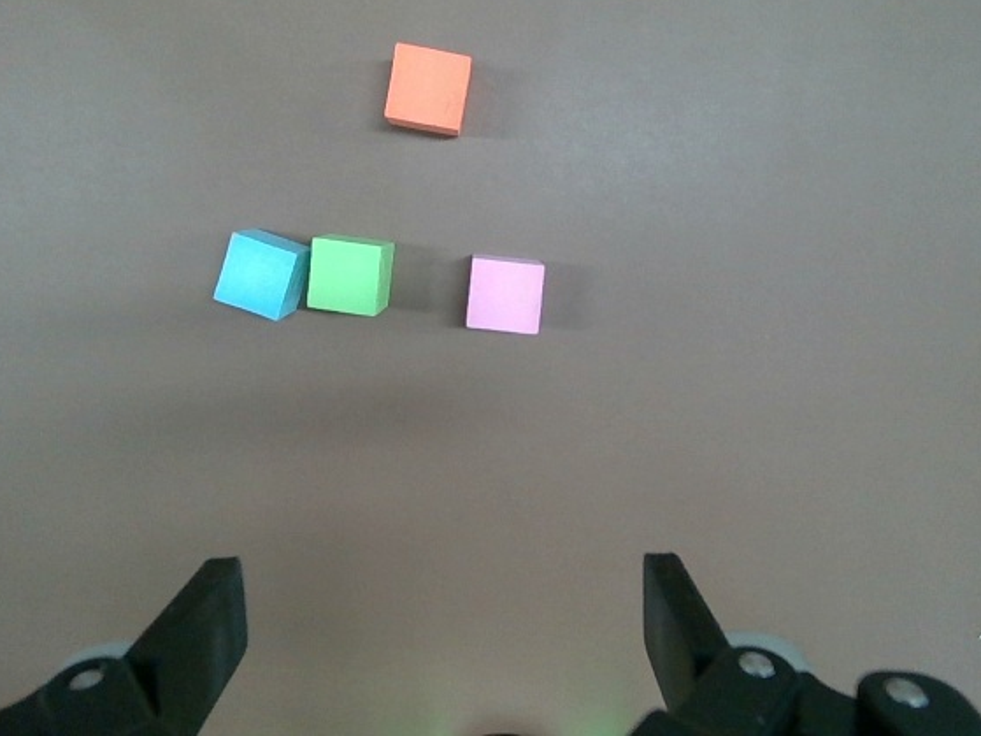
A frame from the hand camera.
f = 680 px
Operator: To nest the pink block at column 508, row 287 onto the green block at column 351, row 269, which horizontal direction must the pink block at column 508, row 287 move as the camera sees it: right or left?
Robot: left
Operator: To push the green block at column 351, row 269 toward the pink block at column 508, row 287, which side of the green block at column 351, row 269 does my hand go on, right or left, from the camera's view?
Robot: left
